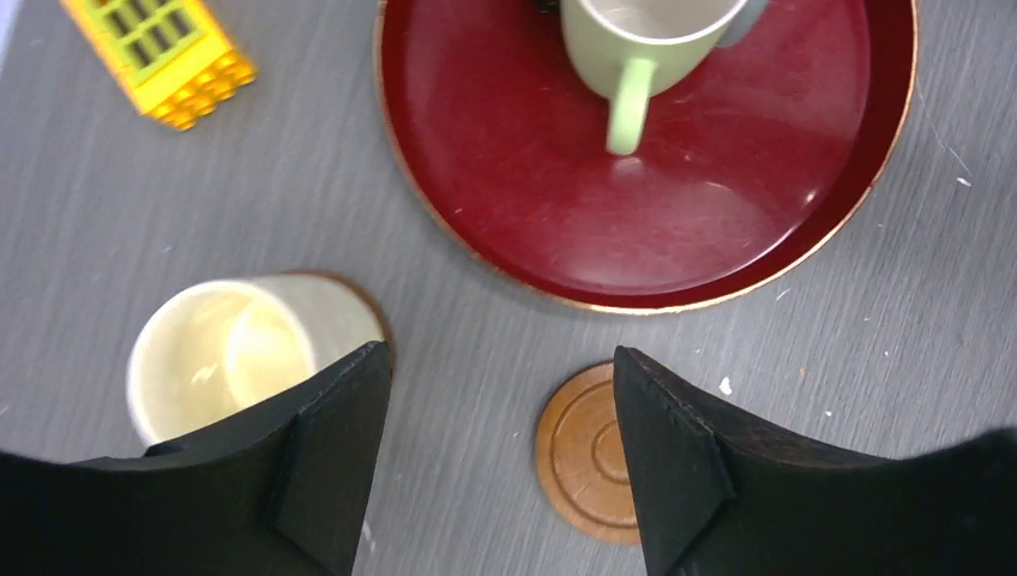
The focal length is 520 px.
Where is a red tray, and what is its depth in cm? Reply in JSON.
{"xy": [655, 231], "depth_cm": 31.4}
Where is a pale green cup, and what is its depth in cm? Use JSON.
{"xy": [637, 41], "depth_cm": 21.2}
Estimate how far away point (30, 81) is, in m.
0.336
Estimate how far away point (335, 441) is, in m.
0.103
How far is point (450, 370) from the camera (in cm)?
32.2
